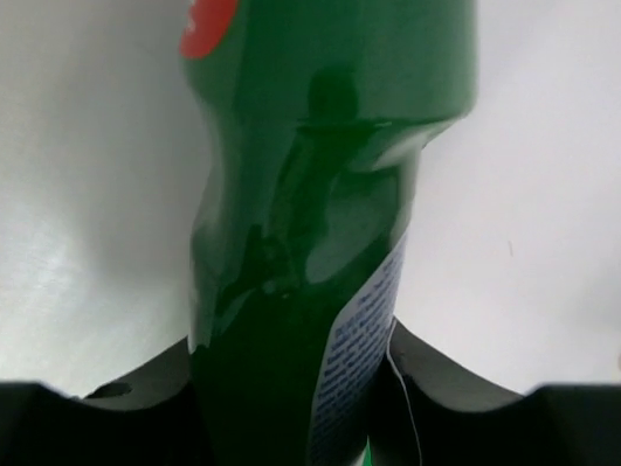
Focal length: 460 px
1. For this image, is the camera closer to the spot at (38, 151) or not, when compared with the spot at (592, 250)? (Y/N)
Y
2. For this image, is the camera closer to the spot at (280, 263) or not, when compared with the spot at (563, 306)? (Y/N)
Y
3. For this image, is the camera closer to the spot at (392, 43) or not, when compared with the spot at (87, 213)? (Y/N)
Y
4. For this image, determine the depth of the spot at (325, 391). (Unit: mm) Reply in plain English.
The camera is separated from the spot at (325, 391) by 74mm.
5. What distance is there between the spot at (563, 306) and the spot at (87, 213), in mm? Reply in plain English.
The Euclidean distance from the spot at (563, 306) to the spot at (87, 213) measures 273mm.
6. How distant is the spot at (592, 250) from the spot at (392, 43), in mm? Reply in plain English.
A straight line from the spot at (392, 43) to the spot at (592, 250) would be 254mm long.
